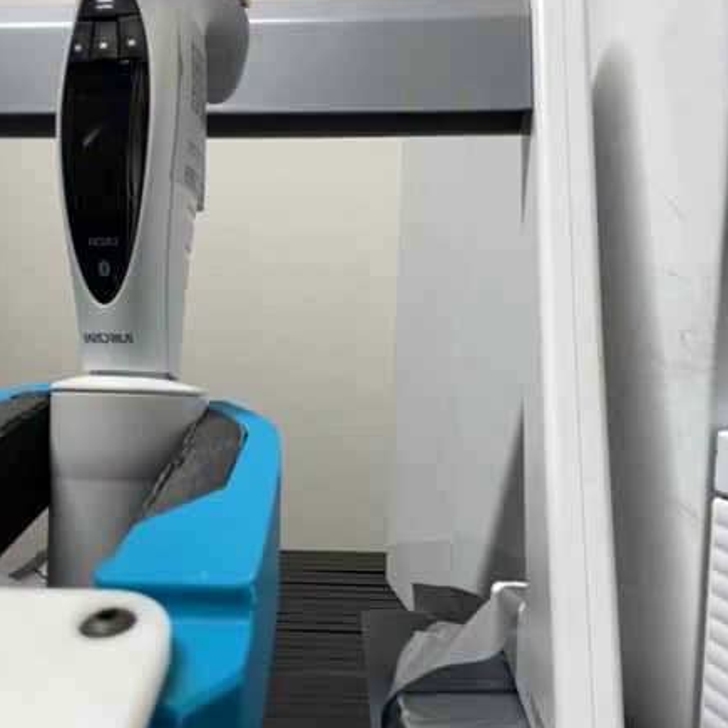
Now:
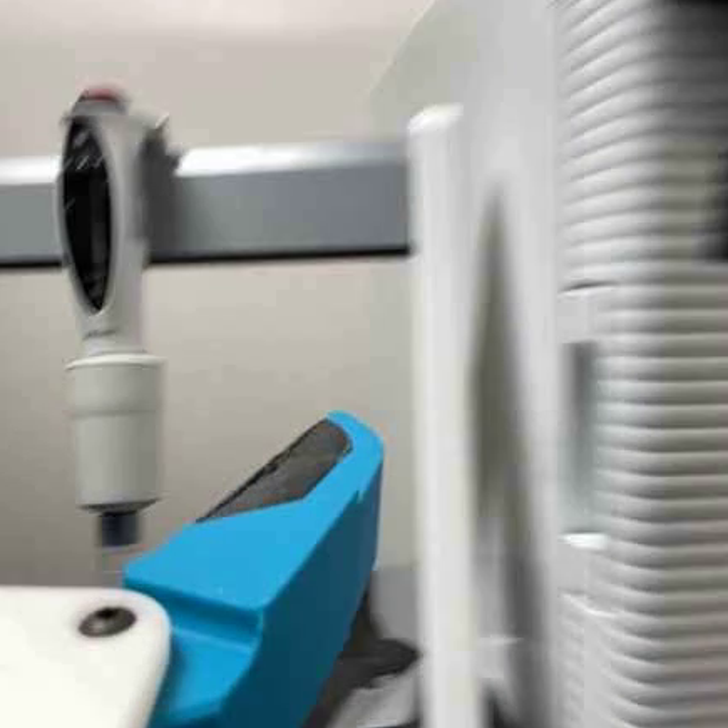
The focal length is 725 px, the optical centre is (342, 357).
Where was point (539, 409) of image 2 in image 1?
[677, 294]
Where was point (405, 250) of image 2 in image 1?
[524, 117]
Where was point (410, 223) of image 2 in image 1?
[532, 85]
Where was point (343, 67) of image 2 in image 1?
hidden
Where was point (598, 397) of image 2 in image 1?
out of view
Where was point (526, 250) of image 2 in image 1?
[662, 116]
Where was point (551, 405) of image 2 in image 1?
[698, 285]
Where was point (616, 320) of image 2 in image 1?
out of view
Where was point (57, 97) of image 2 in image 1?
hidden
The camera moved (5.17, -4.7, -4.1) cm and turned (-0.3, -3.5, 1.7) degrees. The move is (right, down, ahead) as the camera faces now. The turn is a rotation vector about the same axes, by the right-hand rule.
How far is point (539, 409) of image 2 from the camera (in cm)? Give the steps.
Same point in image 1: (677, 294)
Lens distortion: small
With the camera's turn undone = (677, 294) rotated by (0.3, 3.5, -1.7) degrees = (730, 277)
Disparity in x = 730 - 539 = 191 px
Pixels from centre = 730 - 342 = 388 px
Depth = (focal length * move right - pixels from centre * move ahead) / disparity = (725 * 5.17 - 388 * (-4.1)) / 191 = (3748.25 - (-1590.8)) / 191 = 5339.05 / 191 = 28.0 cm
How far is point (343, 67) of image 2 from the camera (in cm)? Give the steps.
Same point in image 1: hidden, so can't triangulate
Estimated depth ≈ 100.2 cm
